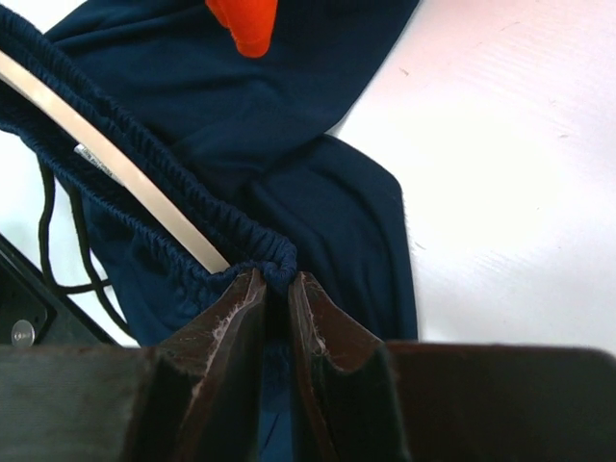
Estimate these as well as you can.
Q1. Can you tell me which is farther away, the spot at 404,119 or the spot at 206,240?
A1. The spot at 404,119.

Q2. Could you estimate how far the spot at 157,20 is from the camera? I need it in inches.
A2. 13.5 in.

Q3. what depth is the spot at 431,41 at
I need it in inches.
A3. 11.5 in.

Q4. How far would I have to move to get from the spot at 157,20 to the spot at 566,124 in a straight line? I need it in inches.
A4. 12.6 in.

Q5. Give an estimate of the distance between the spot at 206,240 and the spot at 431,41. I need it in inches.
A5. 9.1 in.

Q6. Taking depth into account, what's the distance between the spot at 454,177 and the spot at 603,244? I need it in inches.
A6. 3.6 in.

